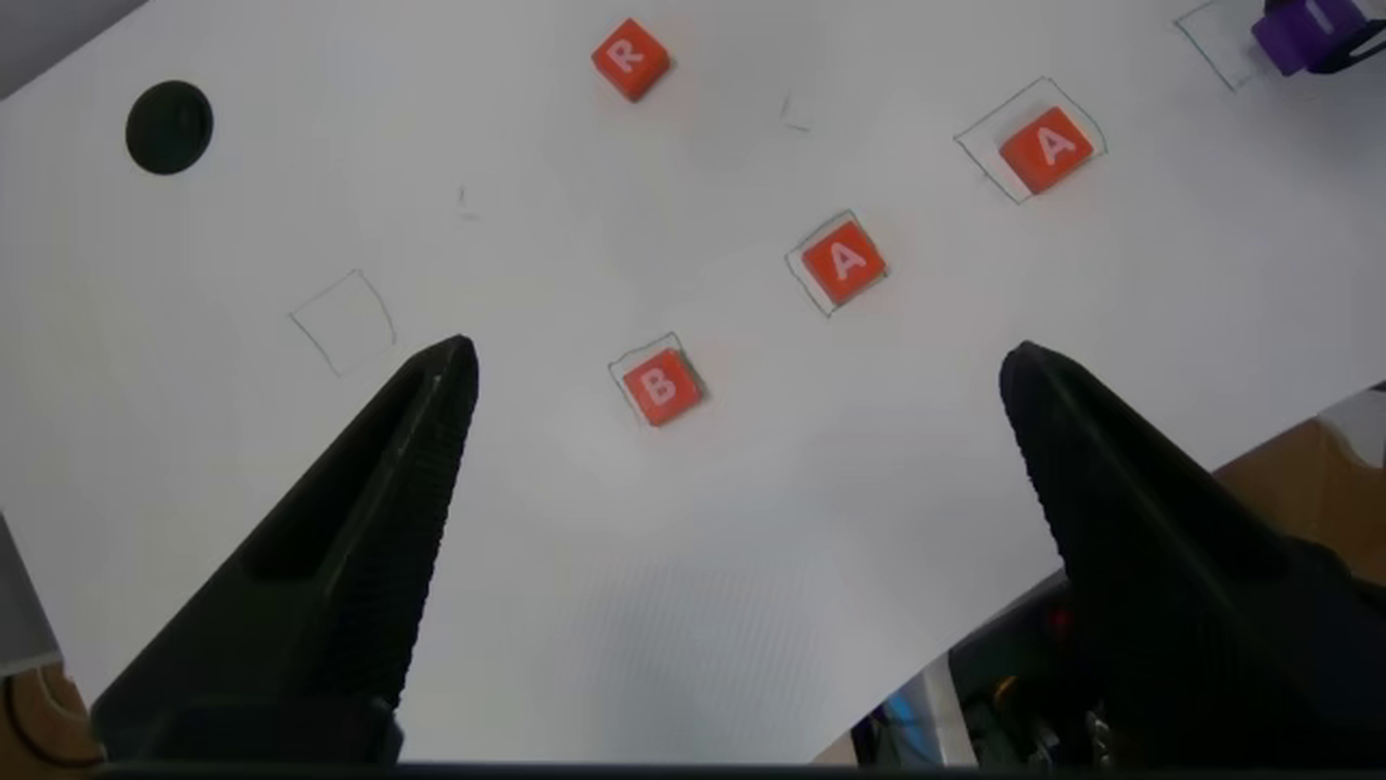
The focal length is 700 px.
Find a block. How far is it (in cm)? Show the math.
Position in the image: (633, 57)
Opposite edges: (609, 37), (652, 80)
Size in pixels = sqrt((652 - 609)**2 + (80 - 37)**2) = 61 px
Physical size ~ 3.2 cm
Distance from the camera = focal length * physical size / size in pixels = 700 * 3.2 / 61 = 36.7 cm
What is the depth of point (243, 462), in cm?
39.8
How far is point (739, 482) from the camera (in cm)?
36.1
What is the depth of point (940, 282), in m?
0.36
